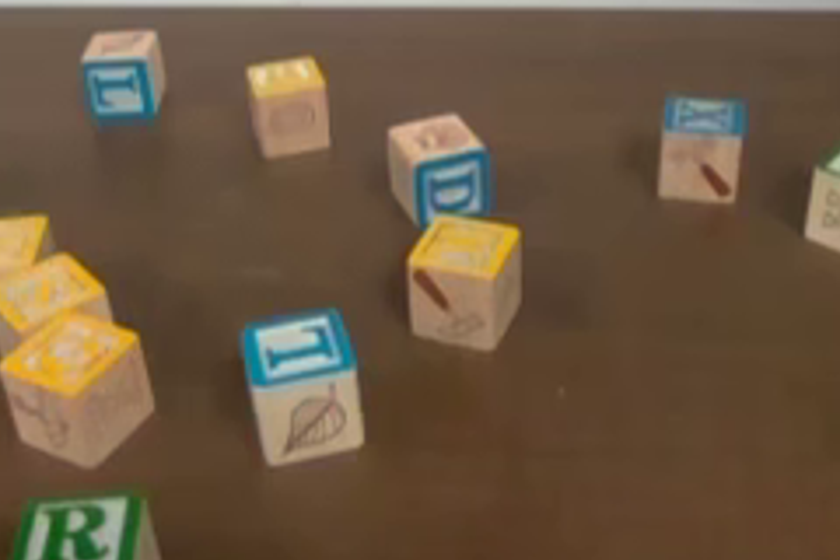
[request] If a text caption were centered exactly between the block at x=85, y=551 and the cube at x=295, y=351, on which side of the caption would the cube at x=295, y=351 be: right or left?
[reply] right
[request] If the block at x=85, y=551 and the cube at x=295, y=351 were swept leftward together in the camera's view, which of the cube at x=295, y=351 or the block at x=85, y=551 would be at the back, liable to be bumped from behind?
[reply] the cube
